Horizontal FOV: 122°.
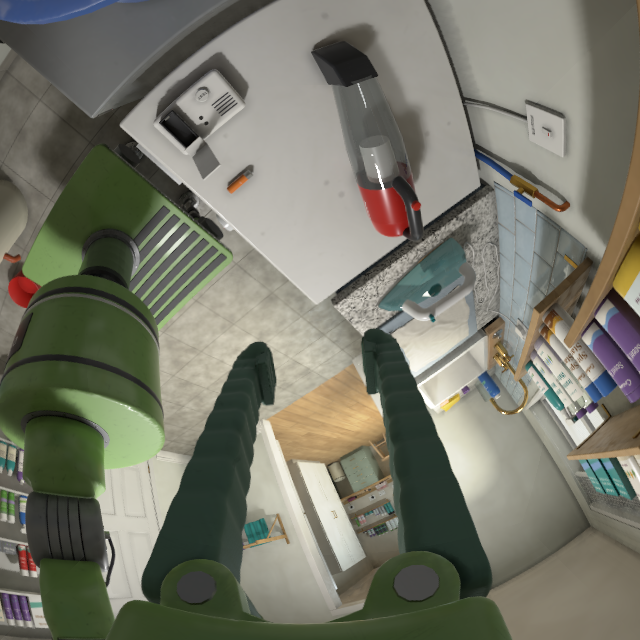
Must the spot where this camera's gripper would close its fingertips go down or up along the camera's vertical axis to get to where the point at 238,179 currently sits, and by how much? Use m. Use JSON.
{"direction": "up", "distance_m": 0.267}

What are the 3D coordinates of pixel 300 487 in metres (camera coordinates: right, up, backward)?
(-0.296, -2.539, -4.047)

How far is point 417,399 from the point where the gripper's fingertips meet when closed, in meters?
0.117

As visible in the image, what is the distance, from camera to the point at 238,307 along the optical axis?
5.885 ft

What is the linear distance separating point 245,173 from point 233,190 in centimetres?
3.5

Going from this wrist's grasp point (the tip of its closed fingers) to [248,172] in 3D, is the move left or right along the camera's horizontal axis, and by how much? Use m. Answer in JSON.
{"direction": "left", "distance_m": 0.117}

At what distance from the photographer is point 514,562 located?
1.306 m

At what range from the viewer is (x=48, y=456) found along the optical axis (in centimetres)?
27.5

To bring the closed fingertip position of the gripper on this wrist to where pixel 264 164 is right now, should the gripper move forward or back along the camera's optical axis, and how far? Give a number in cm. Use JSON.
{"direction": "forward", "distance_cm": 22.6}

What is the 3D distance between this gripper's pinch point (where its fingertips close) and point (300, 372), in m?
2.394

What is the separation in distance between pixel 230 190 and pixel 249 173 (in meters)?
0.043

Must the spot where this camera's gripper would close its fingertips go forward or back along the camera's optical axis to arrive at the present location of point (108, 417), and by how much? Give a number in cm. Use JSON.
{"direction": "forward", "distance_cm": 14.1}

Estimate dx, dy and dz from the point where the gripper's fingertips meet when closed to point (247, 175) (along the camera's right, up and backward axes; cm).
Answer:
(-11.9, 27.3, -21.7)

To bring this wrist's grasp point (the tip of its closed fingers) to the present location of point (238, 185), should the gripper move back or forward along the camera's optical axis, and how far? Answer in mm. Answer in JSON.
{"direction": "forward", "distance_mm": 223}

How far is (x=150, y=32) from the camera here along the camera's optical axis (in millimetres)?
227

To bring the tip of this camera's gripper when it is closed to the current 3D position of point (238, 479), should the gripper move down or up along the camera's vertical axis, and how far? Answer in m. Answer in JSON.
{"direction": "down", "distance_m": 0.027}

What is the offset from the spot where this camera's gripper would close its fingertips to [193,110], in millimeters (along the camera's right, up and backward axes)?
(-176, 327, -91)

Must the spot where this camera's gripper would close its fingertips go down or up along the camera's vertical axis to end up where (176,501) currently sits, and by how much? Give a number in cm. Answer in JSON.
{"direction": "down", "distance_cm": 2.3}

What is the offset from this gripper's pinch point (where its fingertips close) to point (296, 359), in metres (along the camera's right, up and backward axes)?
(-0.190, -0.289, -2.185)
